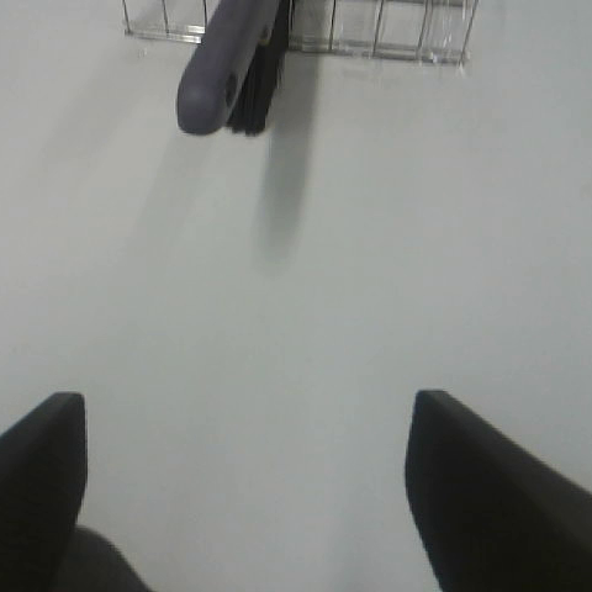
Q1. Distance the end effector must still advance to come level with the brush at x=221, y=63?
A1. I'd say 23.6 centimetres.

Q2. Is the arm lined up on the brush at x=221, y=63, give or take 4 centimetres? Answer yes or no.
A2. no

